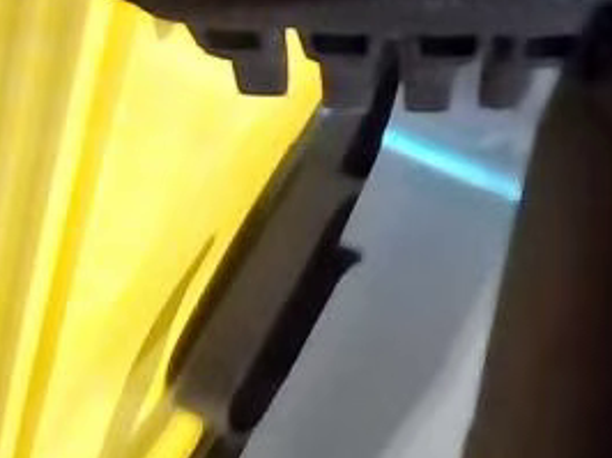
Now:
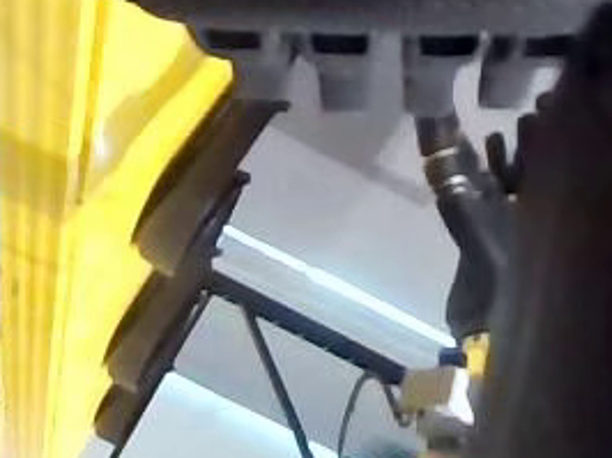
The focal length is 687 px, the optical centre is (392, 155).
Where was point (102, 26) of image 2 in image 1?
out of view
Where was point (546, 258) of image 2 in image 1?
on the gripper
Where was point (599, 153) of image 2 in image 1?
on the gripper
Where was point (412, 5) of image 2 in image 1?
on the gripper
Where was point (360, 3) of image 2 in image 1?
on the gripper
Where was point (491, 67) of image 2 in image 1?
on the gripper
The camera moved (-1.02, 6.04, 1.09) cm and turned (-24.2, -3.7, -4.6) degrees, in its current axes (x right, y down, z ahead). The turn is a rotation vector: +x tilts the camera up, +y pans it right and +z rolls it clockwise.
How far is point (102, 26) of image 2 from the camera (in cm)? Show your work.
Same point in image 1: out of view, so can't triangulate
Depth by eye ≈ 28.8 cm
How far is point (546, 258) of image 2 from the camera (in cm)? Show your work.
Same point in image 1: it moves with the camera, so can't triangulate
Depth by eye ≈ 6.0 cm
